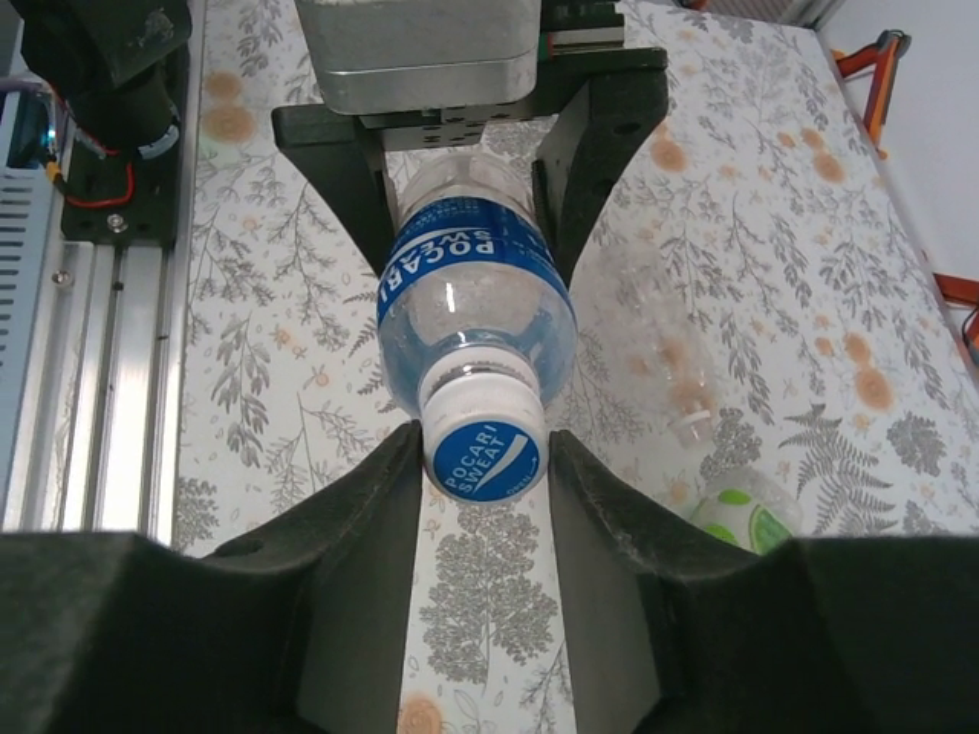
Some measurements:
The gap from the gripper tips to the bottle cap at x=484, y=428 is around 1.5cm.
